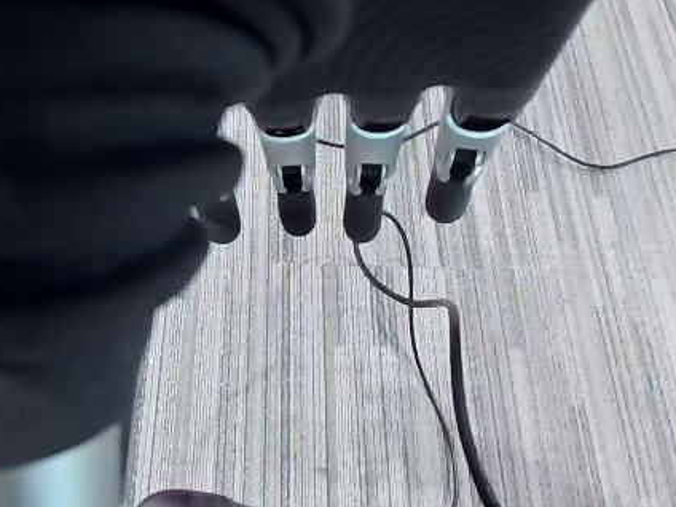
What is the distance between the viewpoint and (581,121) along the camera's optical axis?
91.1cm

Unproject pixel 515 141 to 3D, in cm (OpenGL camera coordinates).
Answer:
(28.6, 18.2, -86.6)

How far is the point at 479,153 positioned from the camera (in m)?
0.157

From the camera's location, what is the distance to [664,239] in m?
0.831

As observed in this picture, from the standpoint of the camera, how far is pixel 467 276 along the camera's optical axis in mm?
744

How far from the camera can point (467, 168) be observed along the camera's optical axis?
6.59 inches

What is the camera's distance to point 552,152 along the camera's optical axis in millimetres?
868

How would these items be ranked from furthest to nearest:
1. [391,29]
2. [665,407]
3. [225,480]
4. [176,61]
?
1. [665,407]
2. [225,480]
3. [391,29]
4. [176,61]

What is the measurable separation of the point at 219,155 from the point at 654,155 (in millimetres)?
1002

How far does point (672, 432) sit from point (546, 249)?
0.953ft

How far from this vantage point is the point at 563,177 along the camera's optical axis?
2.785 ft

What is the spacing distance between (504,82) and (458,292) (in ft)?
2.133

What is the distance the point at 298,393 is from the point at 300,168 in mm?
506

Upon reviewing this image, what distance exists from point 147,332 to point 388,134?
113 mm

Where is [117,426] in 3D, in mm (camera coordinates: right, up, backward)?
(-32, -26, -70)

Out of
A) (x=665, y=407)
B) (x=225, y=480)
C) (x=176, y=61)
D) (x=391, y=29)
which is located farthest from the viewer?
(x=665, y=407)

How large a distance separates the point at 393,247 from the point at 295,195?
54.9cm

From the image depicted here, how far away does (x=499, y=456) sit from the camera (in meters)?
0.646

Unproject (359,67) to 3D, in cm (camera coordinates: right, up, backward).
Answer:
(0.3, 3.2, -8.8)

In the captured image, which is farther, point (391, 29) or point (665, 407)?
point (665, 407)

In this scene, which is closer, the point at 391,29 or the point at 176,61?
the point at 176,61

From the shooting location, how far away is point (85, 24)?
0.045 meters

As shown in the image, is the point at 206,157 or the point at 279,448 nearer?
the point at 206,157
